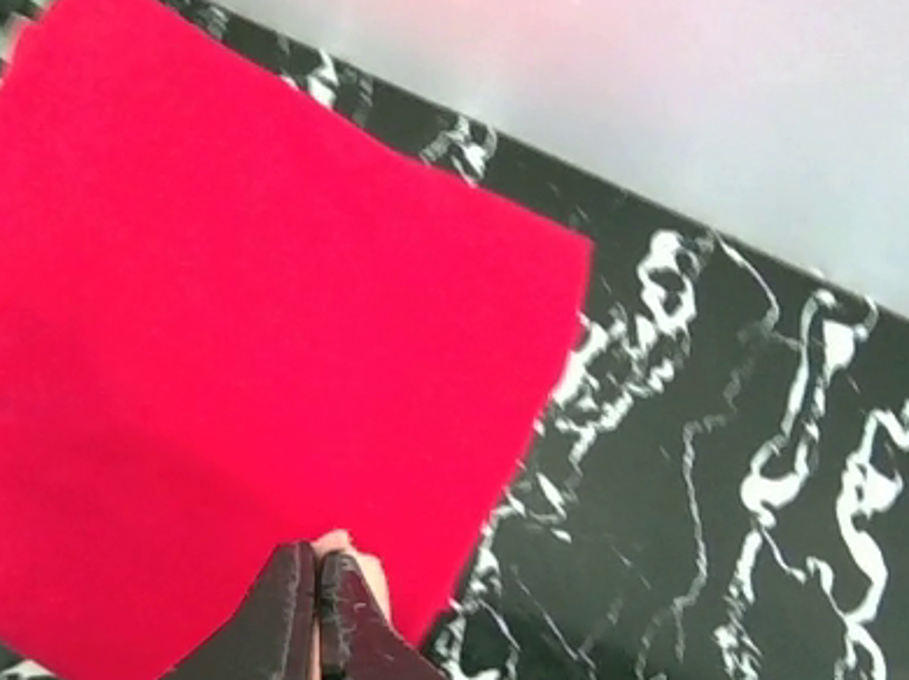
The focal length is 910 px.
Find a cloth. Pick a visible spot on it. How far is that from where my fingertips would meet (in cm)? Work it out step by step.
Where the fingertips would meet: at (320, 580), depth ≈ 14.9 cm
Cloth: at (180, 331), depth ≈ 30.8 cm
Ahead = object depth - fingertip depth = 30.8 - 14.9 = 15.9 cm
Right of the fingertips ≈ -4.9 cm
Down from the fingertips ≈ -6.4 cm
Straight-line distance = √(ahead² + right² + down²) = √(15.9² + (-4.9)² + (-6.4)²) = 17.8 cm
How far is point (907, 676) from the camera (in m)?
0.339
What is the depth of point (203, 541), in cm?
29.4
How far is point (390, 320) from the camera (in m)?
0.317
